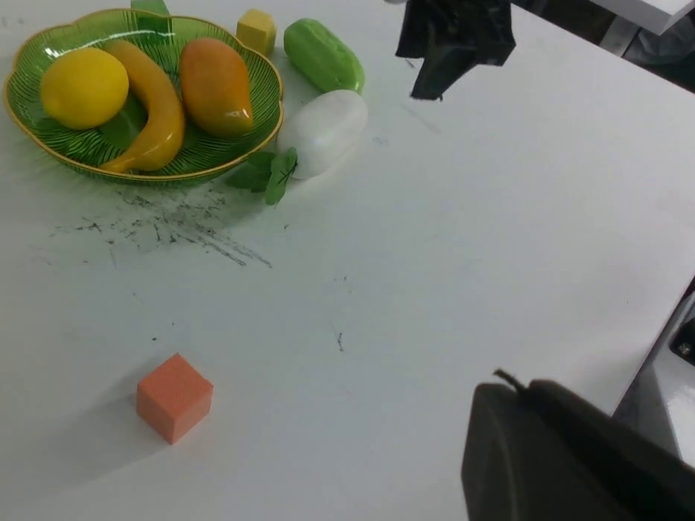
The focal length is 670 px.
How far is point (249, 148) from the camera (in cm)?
58.6
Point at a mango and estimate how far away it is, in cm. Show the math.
Location: (211, 69)
Opposite edges: (181, 91), (249, 84)
Size in the image = √((249 - 181)² + (91 - 84)²) = 68 px
True size ≈ 6.0 cm
Depth = focal length × true size / size in the image = 670 × 6.0 / 68 = 59.1 cm
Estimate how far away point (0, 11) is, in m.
0.701
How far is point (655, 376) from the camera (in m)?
0.497
